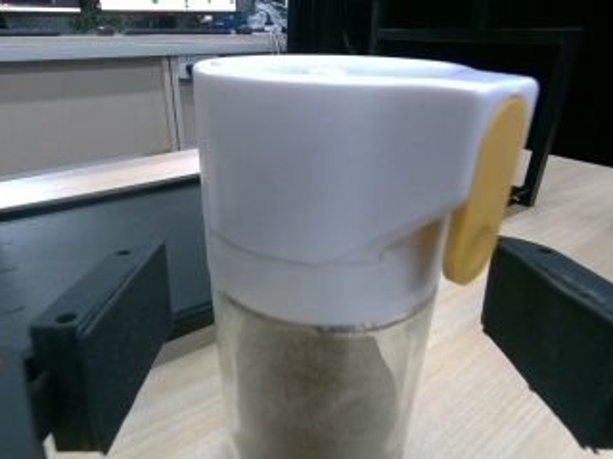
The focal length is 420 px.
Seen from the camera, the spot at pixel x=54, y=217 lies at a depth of 0.28 m.
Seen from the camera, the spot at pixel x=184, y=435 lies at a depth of 0.16 m.
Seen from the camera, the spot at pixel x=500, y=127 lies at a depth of 0.07 m.
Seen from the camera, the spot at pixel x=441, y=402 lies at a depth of 0.17 m.
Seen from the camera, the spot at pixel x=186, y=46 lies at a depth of 1.32 m.
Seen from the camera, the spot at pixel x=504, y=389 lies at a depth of 0.18 m.
